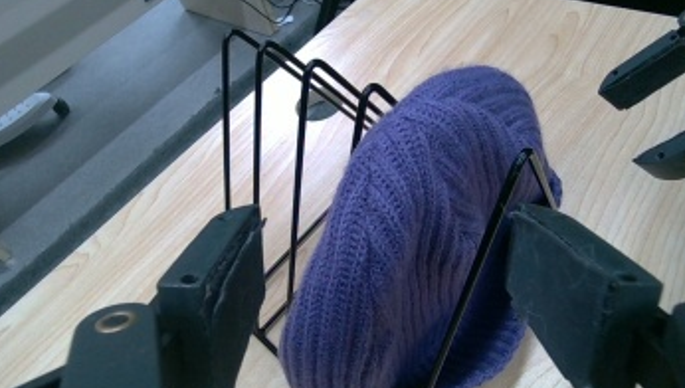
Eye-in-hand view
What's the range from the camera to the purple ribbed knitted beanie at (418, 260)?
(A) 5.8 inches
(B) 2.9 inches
(A)
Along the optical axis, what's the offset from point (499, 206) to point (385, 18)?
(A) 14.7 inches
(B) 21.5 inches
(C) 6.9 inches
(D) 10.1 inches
(A)
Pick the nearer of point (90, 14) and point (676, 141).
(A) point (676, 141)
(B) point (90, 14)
(A)
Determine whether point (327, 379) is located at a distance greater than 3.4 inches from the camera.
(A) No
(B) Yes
(B)
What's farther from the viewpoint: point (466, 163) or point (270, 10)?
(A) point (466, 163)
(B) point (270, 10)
(B)
